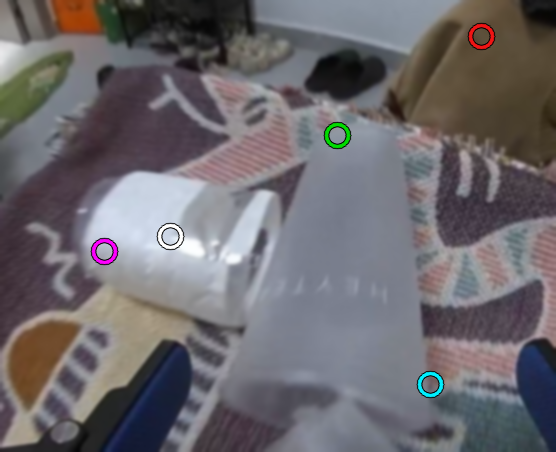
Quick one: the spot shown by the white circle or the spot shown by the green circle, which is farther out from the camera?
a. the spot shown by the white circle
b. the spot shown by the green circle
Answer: b
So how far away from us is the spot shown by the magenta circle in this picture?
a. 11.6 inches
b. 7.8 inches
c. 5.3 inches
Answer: b
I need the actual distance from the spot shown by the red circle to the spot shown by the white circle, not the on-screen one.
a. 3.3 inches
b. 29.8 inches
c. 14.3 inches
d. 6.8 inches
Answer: c
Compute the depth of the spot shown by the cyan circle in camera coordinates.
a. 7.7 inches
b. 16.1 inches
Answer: a
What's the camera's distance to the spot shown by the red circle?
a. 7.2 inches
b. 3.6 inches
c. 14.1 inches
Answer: c
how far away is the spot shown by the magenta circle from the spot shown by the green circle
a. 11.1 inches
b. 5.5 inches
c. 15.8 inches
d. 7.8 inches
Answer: b
